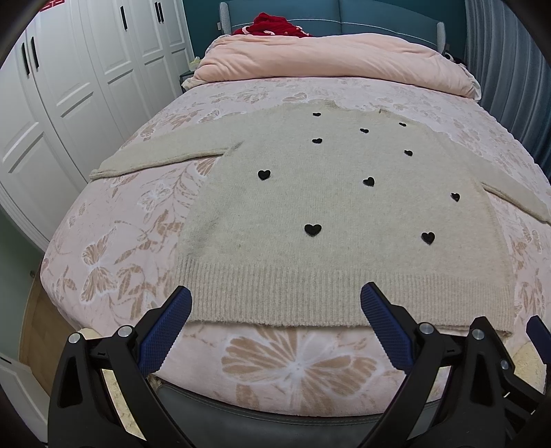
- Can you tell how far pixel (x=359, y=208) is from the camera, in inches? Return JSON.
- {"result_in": 10.4}
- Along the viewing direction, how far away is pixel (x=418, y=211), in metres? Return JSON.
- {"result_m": 0.250}
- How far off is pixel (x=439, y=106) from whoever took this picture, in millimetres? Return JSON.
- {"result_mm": 598}
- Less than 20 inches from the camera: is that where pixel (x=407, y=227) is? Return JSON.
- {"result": true}
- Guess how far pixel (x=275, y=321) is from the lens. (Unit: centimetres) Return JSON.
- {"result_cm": 19.2}
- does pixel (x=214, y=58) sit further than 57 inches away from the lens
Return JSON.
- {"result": false}
